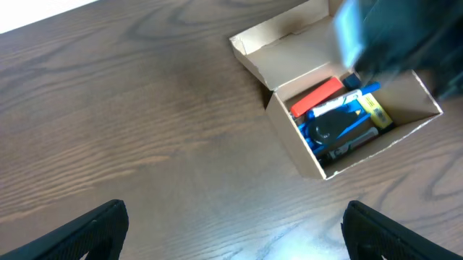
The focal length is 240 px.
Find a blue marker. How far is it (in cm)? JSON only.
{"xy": [349, 97], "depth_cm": 37.6}
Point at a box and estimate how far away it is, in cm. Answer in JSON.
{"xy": [285, 49], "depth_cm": 38.5}
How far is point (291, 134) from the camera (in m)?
0.338
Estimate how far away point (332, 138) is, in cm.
36.7
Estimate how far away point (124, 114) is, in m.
0.422
